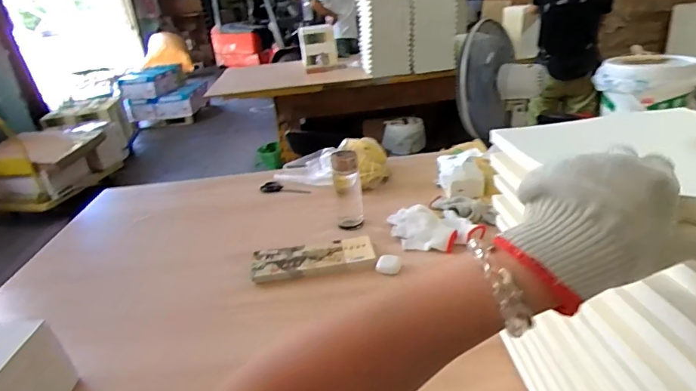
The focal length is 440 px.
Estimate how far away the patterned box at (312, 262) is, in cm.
96.1
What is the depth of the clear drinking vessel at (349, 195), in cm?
107.3
